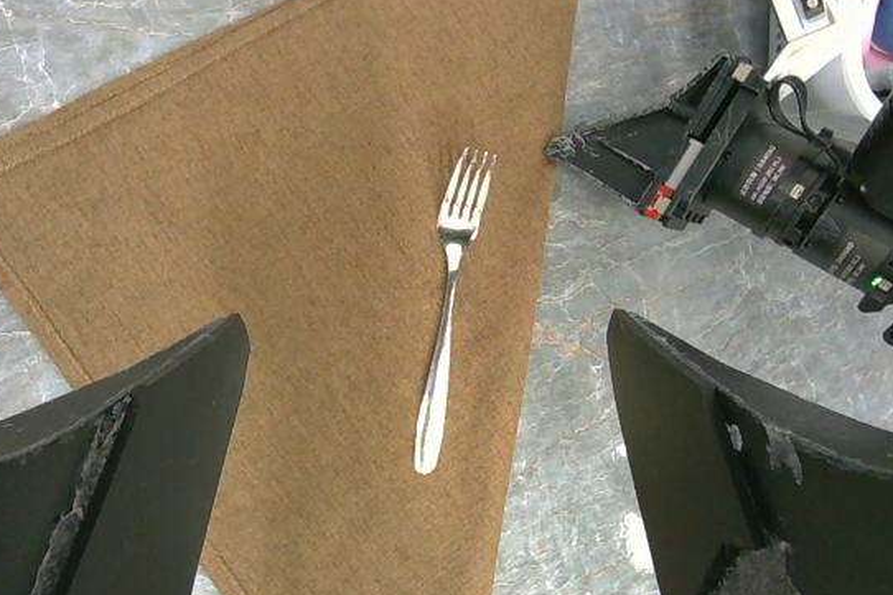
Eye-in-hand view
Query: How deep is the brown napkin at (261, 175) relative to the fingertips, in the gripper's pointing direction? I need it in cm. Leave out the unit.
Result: 18.7
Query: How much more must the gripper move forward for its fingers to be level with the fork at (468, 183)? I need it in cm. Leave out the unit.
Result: 21.0
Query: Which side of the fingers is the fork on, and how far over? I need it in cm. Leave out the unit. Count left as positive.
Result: -2.5
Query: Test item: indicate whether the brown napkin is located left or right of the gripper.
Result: left
